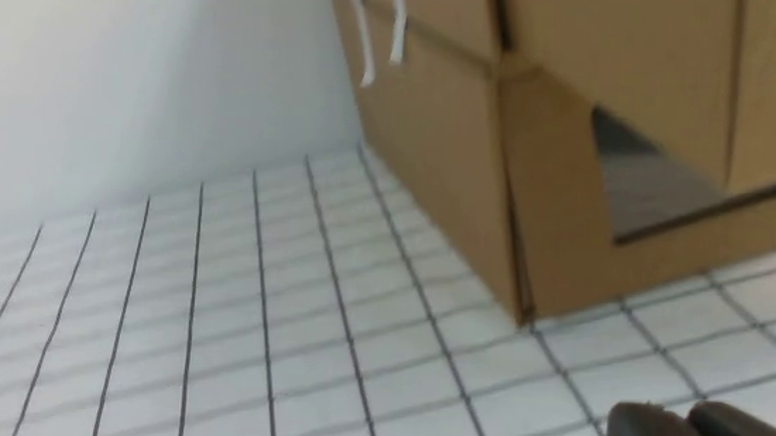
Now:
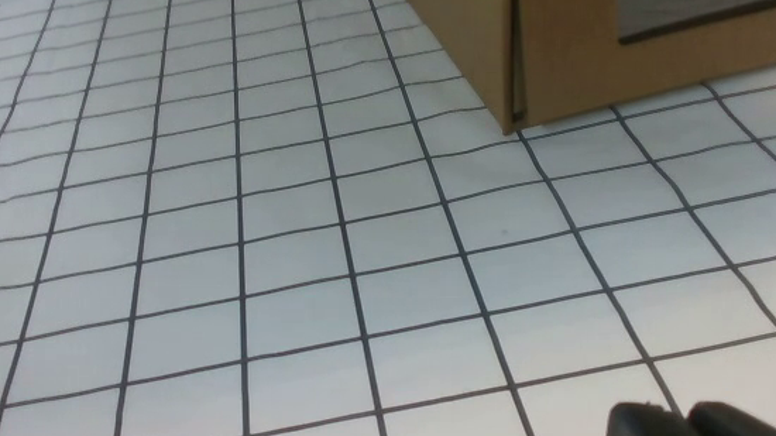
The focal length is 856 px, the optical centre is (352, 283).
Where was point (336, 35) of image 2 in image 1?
[354, 240]
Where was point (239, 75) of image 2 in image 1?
[265, 281]
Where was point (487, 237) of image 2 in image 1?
[509, 431]
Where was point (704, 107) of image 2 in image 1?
[705, 296]
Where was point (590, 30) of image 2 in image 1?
[587, 232]
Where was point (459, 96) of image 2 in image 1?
[472, 293]
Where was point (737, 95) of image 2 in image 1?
[735, 282]
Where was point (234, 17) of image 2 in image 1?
[259, 227]
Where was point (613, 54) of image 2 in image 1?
[611, 252]
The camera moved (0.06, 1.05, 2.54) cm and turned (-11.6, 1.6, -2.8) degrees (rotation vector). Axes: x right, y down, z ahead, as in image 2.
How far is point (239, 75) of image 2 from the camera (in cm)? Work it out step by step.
Match in image 1: (265, 281)
Lens distortion: small
With the camera's turn undone = (265, 281) rotated by (11.6, -1.6, 2.8) degrees = (243, 100)
Parallax in y = 100 - 75 = 25 px
Pixels from centre = 100 - 283 = -183 px
Depth = (focal length · move down - pixels from centre · move ahead) / parallax = (856 · 1.05 - (-183) · 2.54) / 25 = (898.8 - (-464.82)) / 25 = 1363.62 / 25 = 54.5 cm
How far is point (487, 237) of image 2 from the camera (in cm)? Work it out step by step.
Match in image 1: (509, 431)
Lens distortion: small
With the camera's turn undone = (509, 431) rotated by (11.6, -1.6, 2.8) degrees = (479, 263)
Parallax in y = 263 - 237 = 26 px
Pixels from centre = 263 - 283 = -20 px
Depth = (focal length · move down - pixels from centre · move ahead) / parallax = (856 · 1.05 - (-20) · 2.54) / 26 = (898.8 - (-50.8)) / 26 = 949.6 / 26 = 36.5 cm
